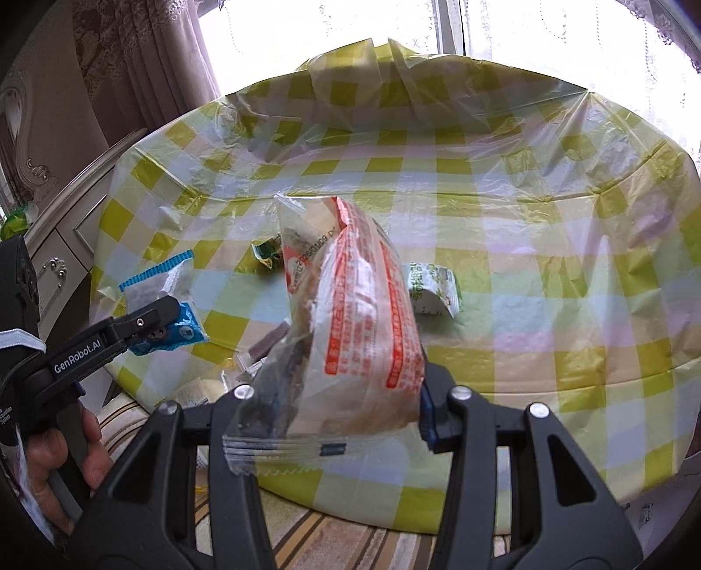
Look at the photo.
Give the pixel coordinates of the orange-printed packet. column 354, row 316
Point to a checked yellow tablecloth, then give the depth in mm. column 547, row 263, 229 mm
